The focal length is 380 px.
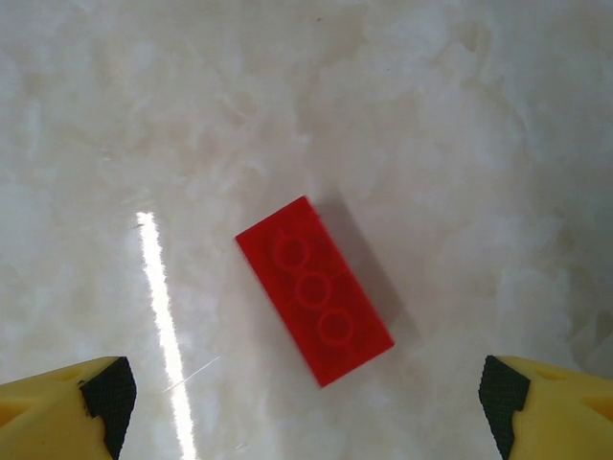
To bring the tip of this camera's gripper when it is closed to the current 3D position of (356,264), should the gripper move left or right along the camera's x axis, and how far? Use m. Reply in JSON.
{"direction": "right", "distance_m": 0.021}

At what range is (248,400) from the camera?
0.523ft

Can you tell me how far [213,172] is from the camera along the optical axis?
0.168 m

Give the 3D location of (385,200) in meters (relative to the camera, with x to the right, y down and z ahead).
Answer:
(0.034, -0.014, 0.162)

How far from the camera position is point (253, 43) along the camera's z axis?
0.172m

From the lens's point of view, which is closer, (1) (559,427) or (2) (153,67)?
(1) (559,427)

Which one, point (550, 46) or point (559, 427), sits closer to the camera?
point (559, 427)

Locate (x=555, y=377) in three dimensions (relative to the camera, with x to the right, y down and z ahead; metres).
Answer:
(0.052, 0.030, 0.078)

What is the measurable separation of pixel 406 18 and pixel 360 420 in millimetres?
175

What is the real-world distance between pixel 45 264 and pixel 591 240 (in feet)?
0.781

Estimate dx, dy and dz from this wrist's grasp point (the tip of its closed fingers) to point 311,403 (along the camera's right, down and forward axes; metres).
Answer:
(0.002, 0.036, 0.064)

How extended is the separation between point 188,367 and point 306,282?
6.9cm

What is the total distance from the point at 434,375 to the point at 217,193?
0.394ft

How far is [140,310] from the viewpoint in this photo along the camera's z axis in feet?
0.544

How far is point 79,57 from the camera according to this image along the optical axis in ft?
0.582

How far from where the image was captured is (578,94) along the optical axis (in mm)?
159

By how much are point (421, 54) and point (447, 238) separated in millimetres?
82

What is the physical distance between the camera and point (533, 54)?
0.162 m

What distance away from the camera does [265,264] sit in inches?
5.54

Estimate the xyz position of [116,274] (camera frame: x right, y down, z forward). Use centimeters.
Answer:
(-8.5, 1.8, 16.8)

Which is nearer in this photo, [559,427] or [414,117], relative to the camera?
[559,427]

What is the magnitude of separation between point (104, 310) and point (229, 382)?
6.4cm

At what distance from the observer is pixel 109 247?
0.554ft

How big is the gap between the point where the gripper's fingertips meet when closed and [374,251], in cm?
7.8

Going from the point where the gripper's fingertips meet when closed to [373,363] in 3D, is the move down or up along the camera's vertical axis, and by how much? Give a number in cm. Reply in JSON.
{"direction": "down", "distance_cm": 1.9}
